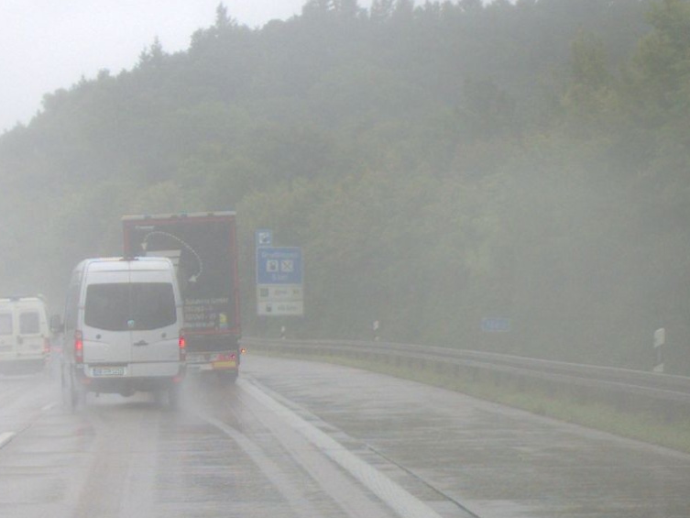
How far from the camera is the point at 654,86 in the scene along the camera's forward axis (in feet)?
225

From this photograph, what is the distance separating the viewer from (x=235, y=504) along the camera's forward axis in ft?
231

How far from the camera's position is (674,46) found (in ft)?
224

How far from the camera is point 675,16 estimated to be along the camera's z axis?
219 ft

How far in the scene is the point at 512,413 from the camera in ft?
209

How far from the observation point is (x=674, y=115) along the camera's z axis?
6708 centimetres
